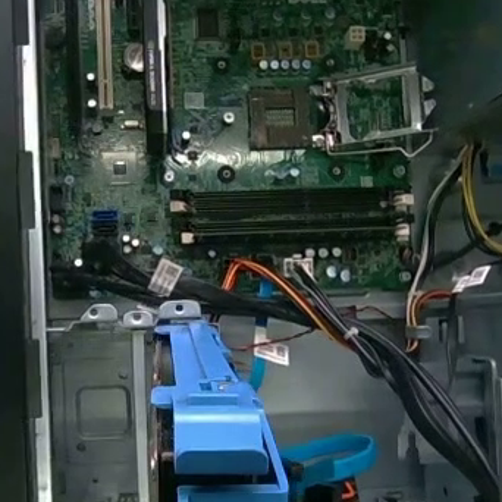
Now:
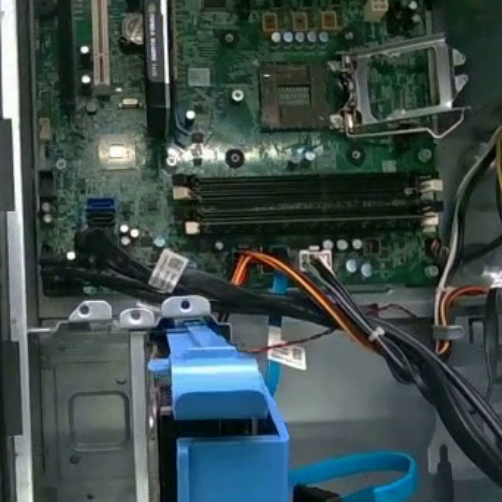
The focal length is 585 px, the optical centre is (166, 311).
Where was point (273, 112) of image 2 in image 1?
[261, 132]
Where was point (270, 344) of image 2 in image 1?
[256, 342]
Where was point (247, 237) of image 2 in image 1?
[237, 245]
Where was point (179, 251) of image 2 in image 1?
[176, 259]
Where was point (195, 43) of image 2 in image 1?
[191, 69]
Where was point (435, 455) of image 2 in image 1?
[404, 442]
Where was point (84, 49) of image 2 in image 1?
[90, 75]
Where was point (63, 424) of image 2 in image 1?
[71, 415]
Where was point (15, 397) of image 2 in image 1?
[35, 385]
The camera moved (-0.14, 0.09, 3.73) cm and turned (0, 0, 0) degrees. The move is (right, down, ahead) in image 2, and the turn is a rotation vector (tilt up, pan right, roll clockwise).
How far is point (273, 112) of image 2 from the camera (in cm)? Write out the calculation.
Match in image 1: (261, 132)
Lens distortion: small
With the camera's turn undone = (261, 132) rotated by (0, 0, 0) degrees = (261, 132)
Disparity in y = 132 − 112 = 20 px
Pixels from centre = 132 − 311 = -179 px
Depth = (focal length × move down − pixels from centre × move ahead) / disparity = (585 × 0.09 − (-179) × 3.73) / 20 = (52.65 − (-667.67)) / 20 = 720.32 / 20 = 36.0 cm
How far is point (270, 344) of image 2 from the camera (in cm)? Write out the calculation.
Match in image 1: (256, 342)
Lens distortion: small
With the camera's turn undone = (256, 342) rotated by (0, 0, 0) degrees = (256, 342)
Disparity in x = 256 − 270 = -14 px
Pixels from centre = 256 − 166 = 90 px
Depth = (focal length × move right − pixels from centre × move ahead) / disparity = (585 × (-0.14) − 90 × 3.73) / (-14) = (-81.9 − 335.7) / (-14) = -417.6 / (-14) = 29.8 cm
